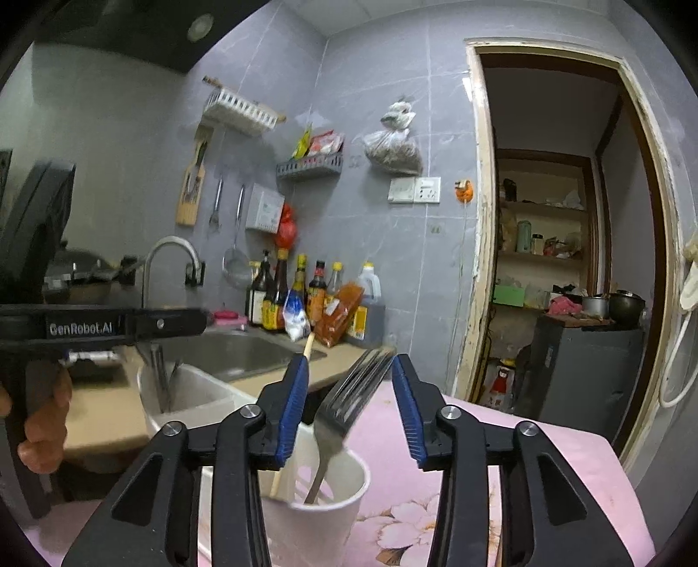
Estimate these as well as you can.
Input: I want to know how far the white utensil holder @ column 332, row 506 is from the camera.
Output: ~0.079 m.
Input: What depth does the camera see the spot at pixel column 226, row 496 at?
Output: ~0.047 m.
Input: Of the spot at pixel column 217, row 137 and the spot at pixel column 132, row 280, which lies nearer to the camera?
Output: The spot at pixel column 132, row 280.
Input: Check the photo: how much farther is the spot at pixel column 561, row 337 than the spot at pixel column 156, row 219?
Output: ~0.179 m.
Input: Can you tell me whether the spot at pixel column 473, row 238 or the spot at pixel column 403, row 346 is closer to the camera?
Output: The spot at pixel column 473, row 238.
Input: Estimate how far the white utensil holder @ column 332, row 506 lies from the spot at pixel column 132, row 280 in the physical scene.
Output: ~0.756 m.
